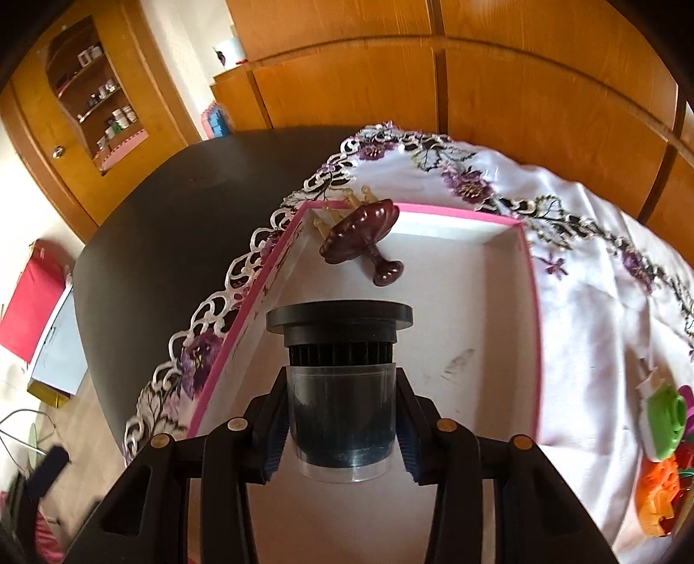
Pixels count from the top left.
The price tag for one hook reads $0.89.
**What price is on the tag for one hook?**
The tag gives a price of $0.89 for one hook.

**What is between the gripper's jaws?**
A clear plastic container with a black top

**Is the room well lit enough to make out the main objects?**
Yes, the room is bright enough to see the main objects clearly.

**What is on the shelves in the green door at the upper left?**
The door is orange-brown, not green; small bottles or jars are on its shelves.

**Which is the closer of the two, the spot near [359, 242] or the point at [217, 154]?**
spot near [359, 242]

